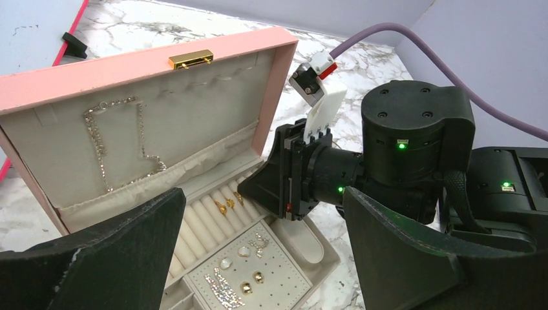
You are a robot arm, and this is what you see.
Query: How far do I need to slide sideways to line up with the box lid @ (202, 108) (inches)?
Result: Left: 2.4 inches.
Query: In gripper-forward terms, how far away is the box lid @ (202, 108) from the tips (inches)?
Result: About 4.8 inches.
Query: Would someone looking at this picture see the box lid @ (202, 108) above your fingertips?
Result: Yes.
